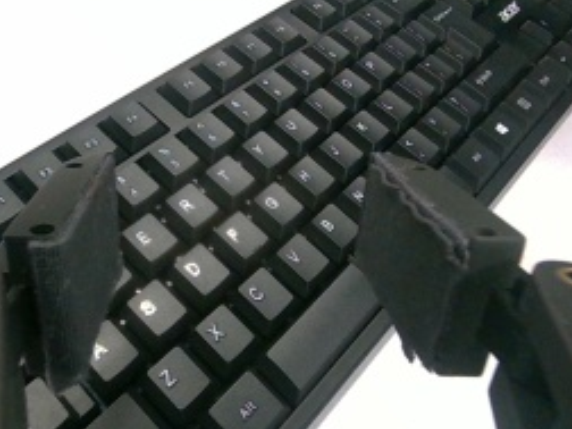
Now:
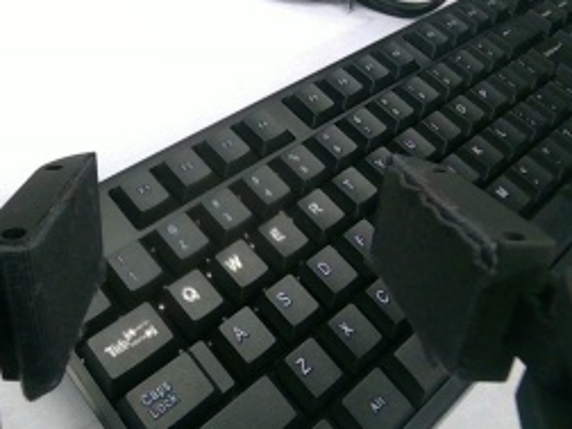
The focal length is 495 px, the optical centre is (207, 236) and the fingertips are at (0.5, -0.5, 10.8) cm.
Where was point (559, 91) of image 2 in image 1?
[448, 58]
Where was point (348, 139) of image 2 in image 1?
[224, 126]
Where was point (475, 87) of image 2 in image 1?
[362, 59]
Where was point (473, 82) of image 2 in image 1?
[360, 55]
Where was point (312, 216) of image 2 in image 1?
[183, 214]
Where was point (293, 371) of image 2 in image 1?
[157, 384]
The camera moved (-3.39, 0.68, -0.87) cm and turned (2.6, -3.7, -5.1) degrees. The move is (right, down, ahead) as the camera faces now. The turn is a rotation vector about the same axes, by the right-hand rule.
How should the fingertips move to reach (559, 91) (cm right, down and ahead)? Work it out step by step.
Match in image 1: (448, 58)
Lens distortion: small
Corrected for the turn = (448, 58) rotated by (-2.6, 3.7, 5.1) degrees = (499, 101)
Disparity in x = 499 - 559 = -60 px
Pixels from centre = 499 - 207 = 292 px
Depth = (focal length · move right - pixels from centre · move ahead) / disparity = (495 · (-3.39) - 292 · (-0.87)) / (-60) = (-1678.05 - (-254.04)) / (-60) = -1424.01 / (-60) = 23.7 cm
Right of the camera ≈ 17.1 cm
Down from the camera ≈ -7.0 cm
Offset = (right, down, depth) - fingertips = (17.1, -7.0, 23.7) - (0.5, -0.5, 10.8) = (16.6, -6.5, 12.9) cm
Between the fingers? no
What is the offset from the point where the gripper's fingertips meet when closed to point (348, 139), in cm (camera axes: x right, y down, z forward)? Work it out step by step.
Match in image 1: (224, 126)
Lens distortion: small
Corrected for the turn = (224, 126) rotated by (-2.6, 3.7, 5.1) degrees = (264, 152)
Disparity in x = 264 - 348 = -84 px
Pixels from centre = 264 - 207 = 57 px
Depth = (focal length · move right - pixels from centre · move ahead) / disparity = (495 · (-3.39) - 57 · (-0.87)) / (-84) = (-1678.05 - (-49.59)) / (-84) = -1628.46 / (-84) = 19.4 cm
Right of the camera = (x - centre x) · depth / focal length = (348 - 207) · 19.4 / 495 = 5.5 cm
Down from the camera = (y - centre y) · depth / focal length = (139 - 236) · 19.4 / 495 = -3.8 cm
Offset = (right, down, depth) - fingertips = (5.5, -3.8, 19.4) - (0.5, -0.5, 10.8) = (5.0, -3.3, 8.6) cm
Between the fingers? no
